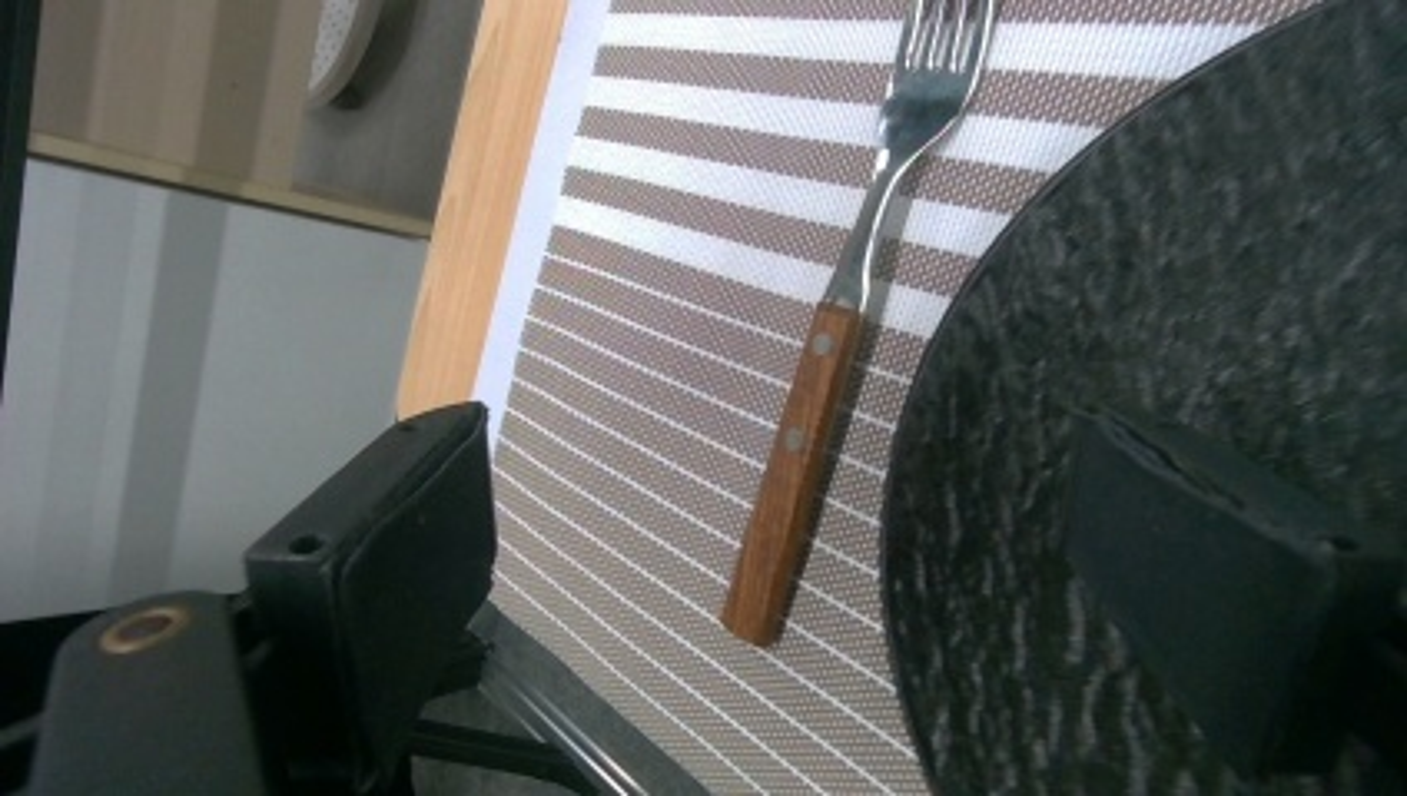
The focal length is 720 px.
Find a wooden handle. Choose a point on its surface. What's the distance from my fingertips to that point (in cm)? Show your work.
Where the fingertips would meet: pixel (765, 445), depth ≈ 11.4 cm
Wooden handle: pixel (784, 509), depth ≈ 19.7 cm
Ahead = object depth - fingertip depth = 19.7 - 11.4 = 8.3 cm
Right of the fingertips ≈ 1.2 cm
Down from the fingertips ≈ 2.3 cm
Straight-line distance = sqrt(ahead^2 + right^2 + down^2) = sqrt(8.3^2 + 1.2^2 + 2.3^2) = 8.7 cm
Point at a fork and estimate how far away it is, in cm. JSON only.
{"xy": [944, 38], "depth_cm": 18.4}
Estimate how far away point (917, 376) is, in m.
0.160
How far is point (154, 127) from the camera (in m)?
1.005
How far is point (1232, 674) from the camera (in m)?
0.070
